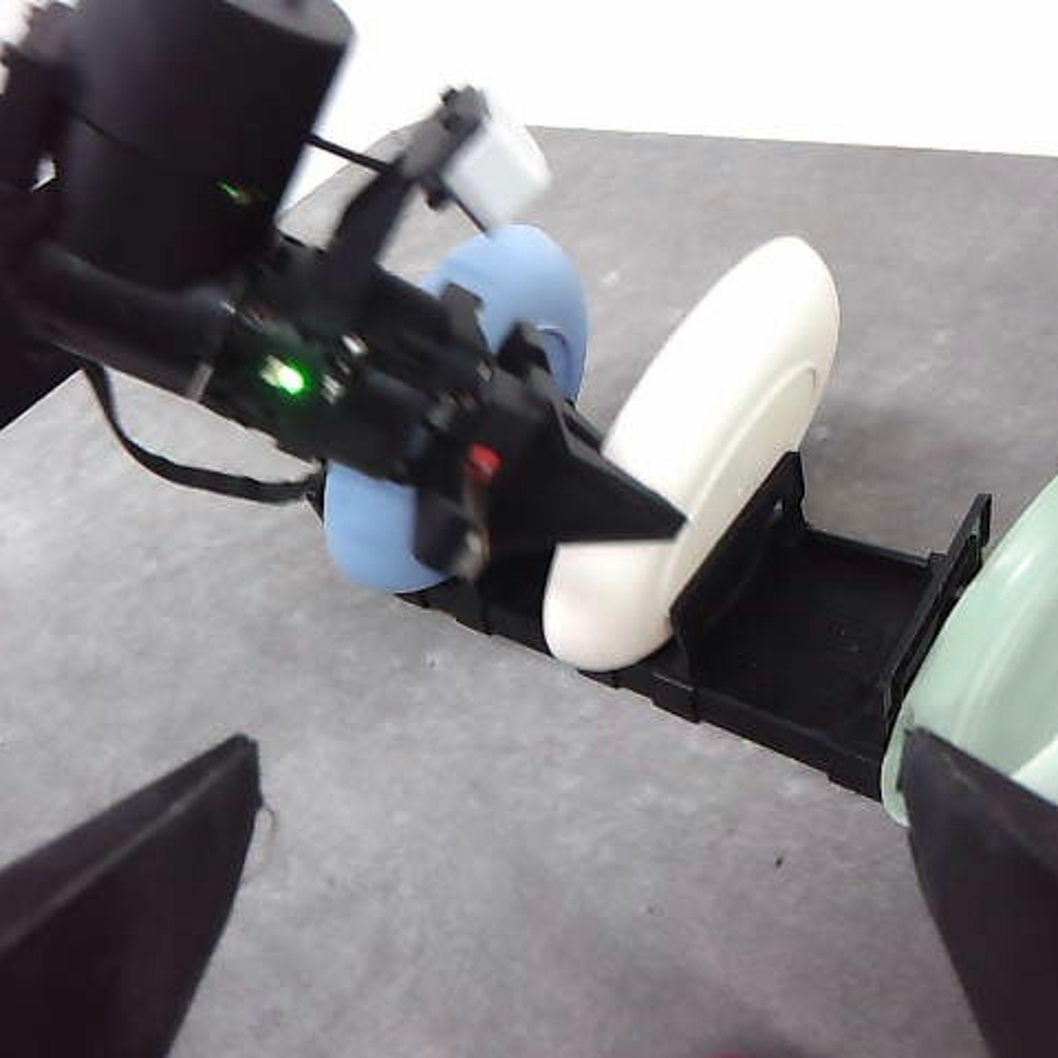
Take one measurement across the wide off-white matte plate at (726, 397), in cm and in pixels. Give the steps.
Real size ≈ 18.6 cm
Opposite edges: (555, 655), (821, 260)
Size in the image = √((821 − 555)² + (655 − 260)²) = 476 px
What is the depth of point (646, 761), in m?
0.45
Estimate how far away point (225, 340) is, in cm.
29.9
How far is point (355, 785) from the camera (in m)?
0.49
